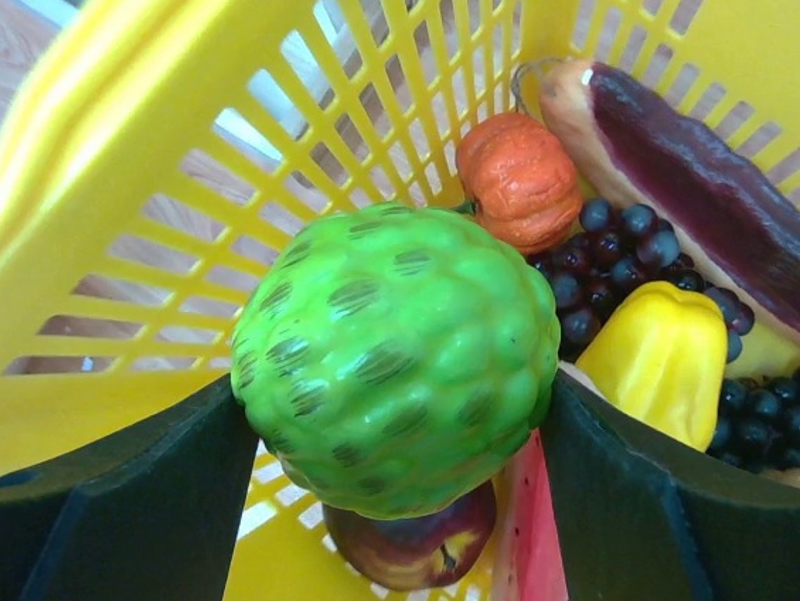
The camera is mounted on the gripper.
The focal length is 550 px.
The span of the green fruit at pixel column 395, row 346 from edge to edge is 7 centimetres.
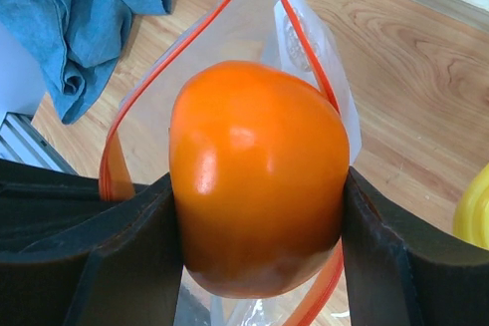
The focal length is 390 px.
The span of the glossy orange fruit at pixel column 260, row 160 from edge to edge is 5 centimetres.
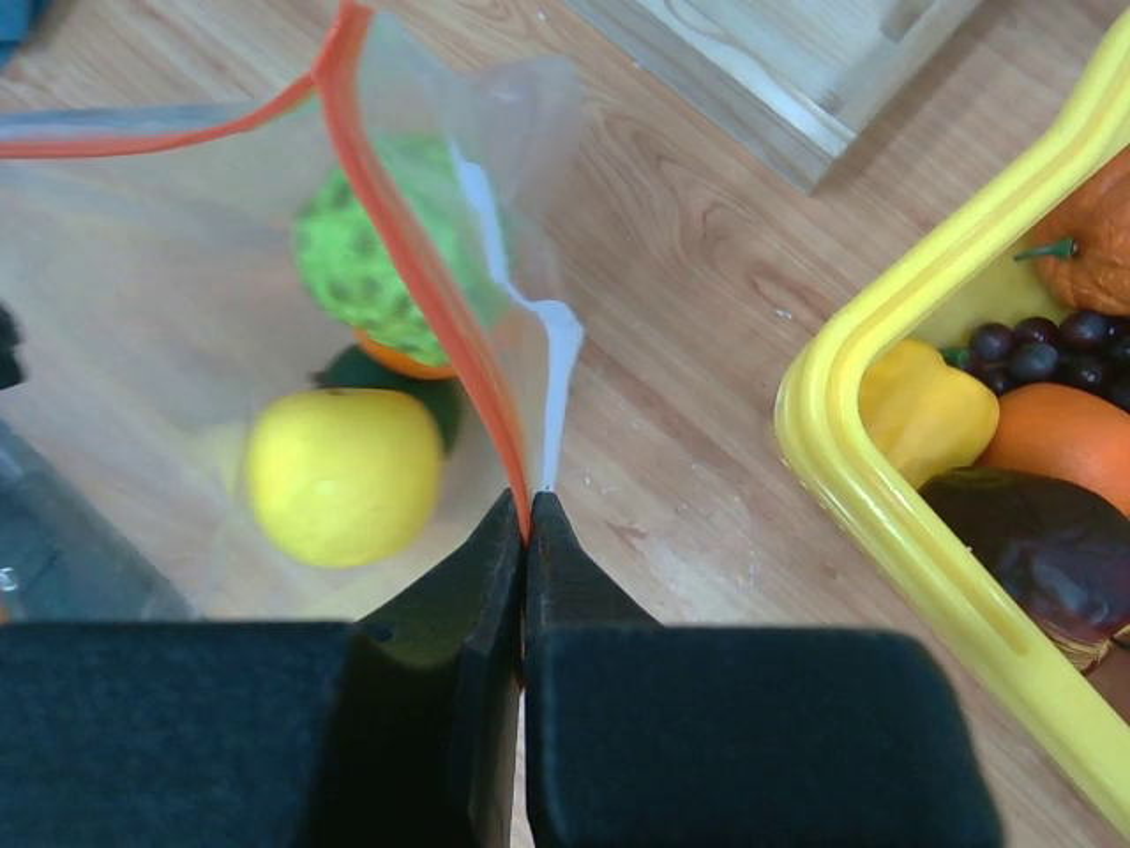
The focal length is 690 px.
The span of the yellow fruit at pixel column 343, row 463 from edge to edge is 8 centimetres.
